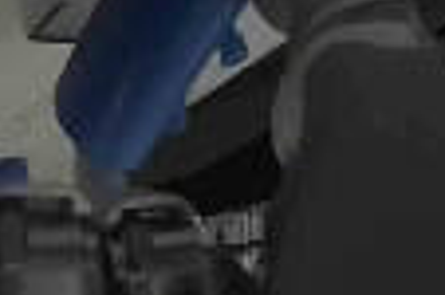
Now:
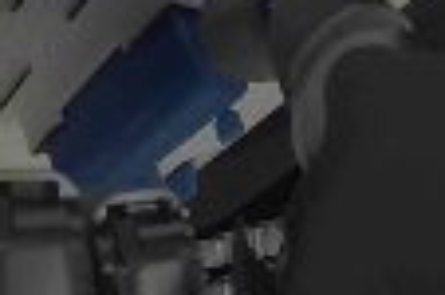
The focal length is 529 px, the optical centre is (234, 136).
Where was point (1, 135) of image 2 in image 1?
out of view
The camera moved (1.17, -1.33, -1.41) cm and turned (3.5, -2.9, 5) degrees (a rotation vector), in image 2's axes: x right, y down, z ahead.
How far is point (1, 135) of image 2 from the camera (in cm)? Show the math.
Match in image 1: out of view, so can't triangulate
Depth by eye ~ 18.4 cm
